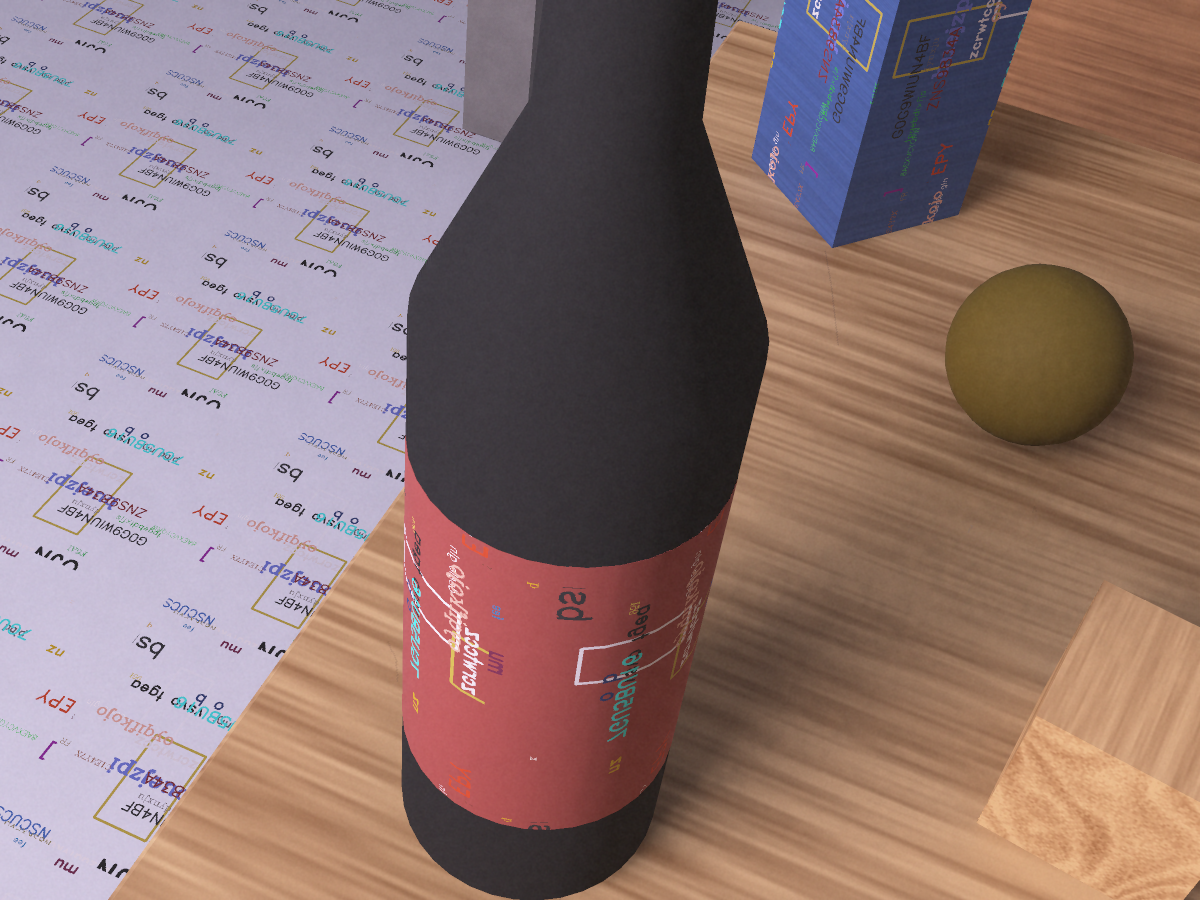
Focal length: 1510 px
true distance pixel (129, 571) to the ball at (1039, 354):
93.3 cm.
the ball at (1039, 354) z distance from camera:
52.5 cm.
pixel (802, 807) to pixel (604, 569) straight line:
17.0 cm.
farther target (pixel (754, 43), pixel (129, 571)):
Pixel (129, 571).
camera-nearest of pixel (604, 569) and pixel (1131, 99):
Pixel (604, 569).
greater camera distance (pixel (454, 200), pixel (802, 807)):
Pixel (454, 200).
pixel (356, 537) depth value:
131.8 cm.
